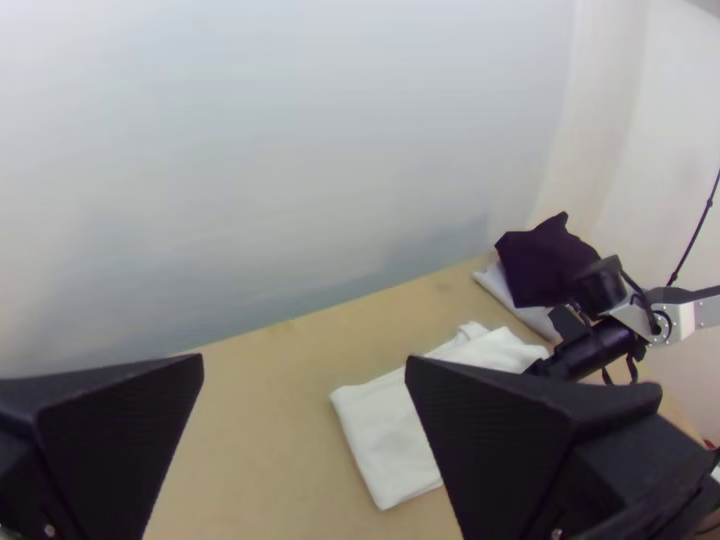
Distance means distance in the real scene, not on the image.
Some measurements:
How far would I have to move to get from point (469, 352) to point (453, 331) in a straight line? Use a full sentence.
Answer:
The actual distance between point (469, 352) and point (453, 331) is close to 10.4 cm.
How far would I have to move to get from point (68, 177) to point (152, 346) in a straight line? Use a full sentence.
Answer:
The actual distance between point (68, 177) and point (152, 346) is close to 35.2 cm.
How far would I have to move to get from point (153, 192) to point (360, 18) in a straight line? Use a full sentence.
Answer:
The actual distance between point (153, 192) and point (360, 18) is close to 40.0 cm.
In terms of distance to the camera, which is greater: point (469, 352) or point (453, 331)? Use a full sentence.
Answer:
Depth comparison of point (469, 352) and point (453, 331): the farther is point (453, 331).
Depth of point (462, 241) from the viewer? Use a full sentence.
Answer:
The z-distance from the camera to point (462, 241) is 89.4 cm.
